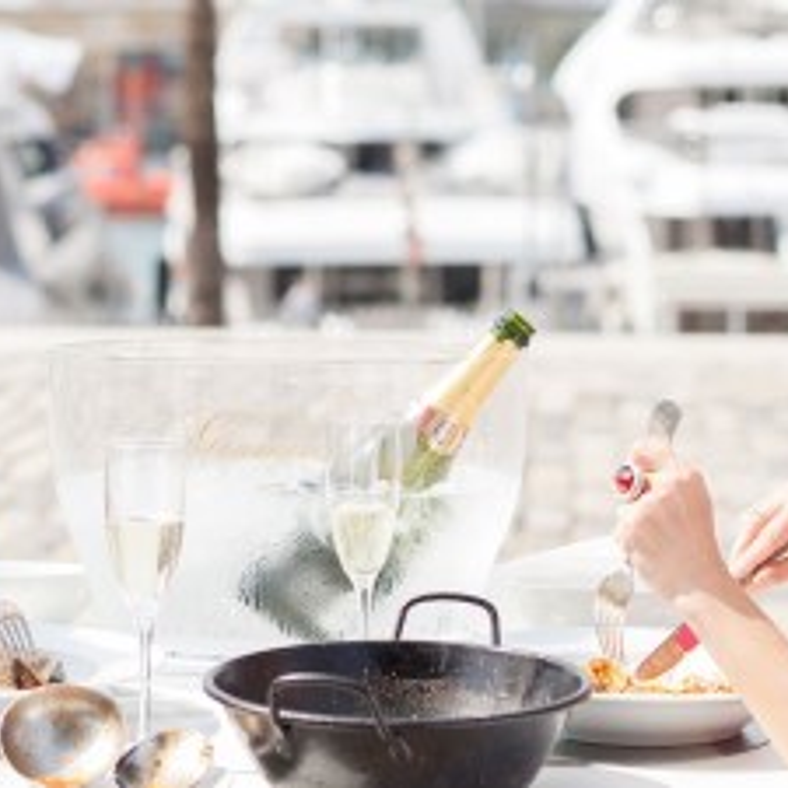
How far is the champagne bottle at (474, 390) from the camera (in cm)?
261.3
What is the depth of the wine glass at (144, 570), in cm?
229.1
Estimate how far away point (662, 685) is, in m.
2.47
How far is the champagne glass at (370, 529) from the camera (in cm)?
246.5
